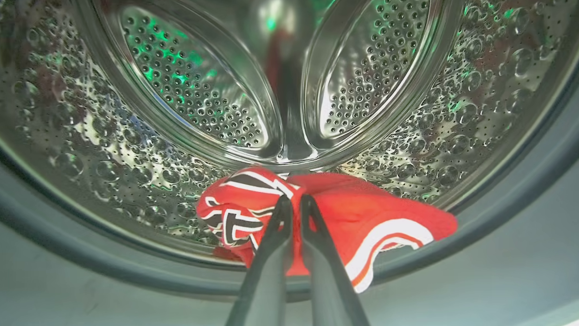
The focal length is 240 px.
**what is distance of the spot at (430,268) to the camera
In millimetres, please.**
143 millimetres

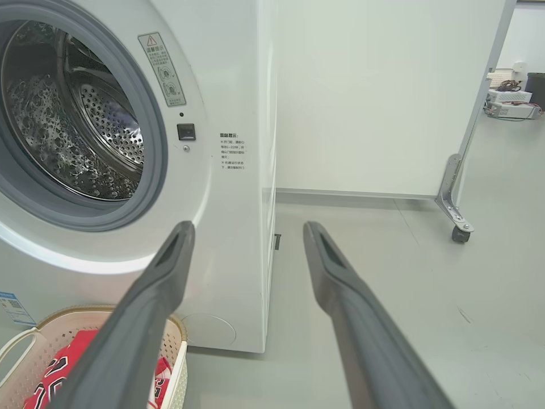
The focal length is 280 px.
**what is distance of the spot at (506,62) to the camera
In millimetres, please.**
2351 millimetres

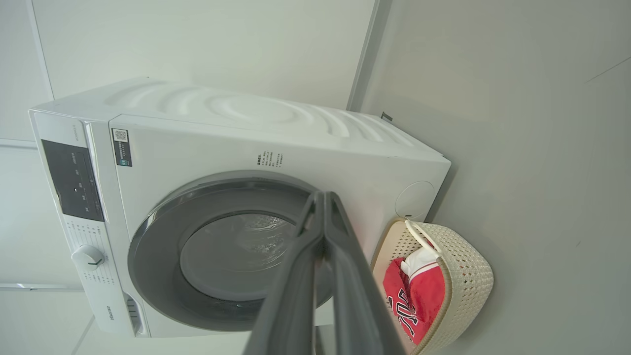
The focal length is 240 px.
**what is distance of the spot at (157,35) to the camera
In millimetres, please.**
738 millimetres

